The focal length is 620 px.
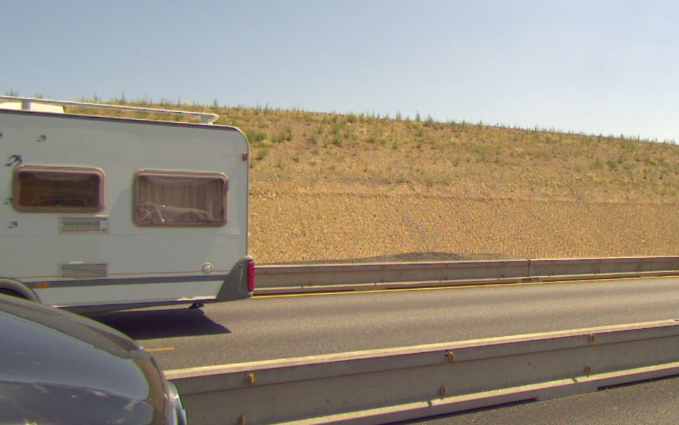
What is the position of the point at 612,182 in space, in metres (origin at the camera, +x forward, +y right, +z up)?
(61.21, 28.47, 3.01)

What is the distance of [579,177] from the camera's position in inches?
2365

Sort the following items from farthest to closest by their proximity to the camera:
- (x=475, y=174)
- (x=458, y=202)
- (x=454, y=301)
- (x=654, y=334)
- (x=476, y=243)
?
(x=475, y=174)
(x=458, y=202)
(x=476, y=243)
(x=454, y=301)
(x=654, y=334)

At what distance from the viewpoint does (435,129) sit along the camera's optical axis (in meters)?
61.0

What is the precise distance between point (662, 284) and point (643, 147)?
68845 mm

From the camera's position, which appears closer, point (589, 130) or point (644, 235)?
point (644, 235)

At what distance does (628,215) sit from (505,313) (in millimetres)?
46273

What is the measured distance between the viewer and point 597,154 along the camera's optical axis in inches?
2584

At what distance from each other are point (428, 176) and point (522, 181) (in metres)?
9.35

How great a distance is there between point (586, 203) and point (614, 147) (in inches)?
972

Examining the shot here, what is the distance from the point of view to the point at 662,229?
48.8 meters

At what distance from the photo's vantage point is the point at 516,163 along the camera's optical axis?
2326 inches

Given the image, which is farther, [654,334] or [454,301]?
[454,301]

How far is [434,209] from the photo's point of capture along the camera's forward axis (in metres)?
42.9

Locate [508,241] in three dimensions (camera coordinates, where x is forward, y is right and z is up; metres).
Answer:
(41.19, 11.64, -1.85)

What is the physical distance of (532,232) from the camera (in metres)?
43.1

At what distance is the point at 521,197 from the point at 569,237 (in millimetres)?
5494

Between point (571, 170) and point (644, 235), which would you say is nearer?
point (644, 235)

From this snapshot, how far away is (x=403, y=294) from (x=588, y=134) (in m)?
68.2

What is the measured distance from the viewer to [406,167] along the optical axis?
171 ft

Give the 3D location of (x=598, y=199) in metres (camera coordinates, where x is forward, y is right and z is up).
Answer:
(51.09, 22.48, 1.03)

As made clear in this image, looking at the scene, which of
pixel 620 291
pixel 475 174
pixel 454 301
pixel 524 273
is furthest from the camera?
pixel 475 174

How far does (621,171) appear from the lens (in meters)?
64.5
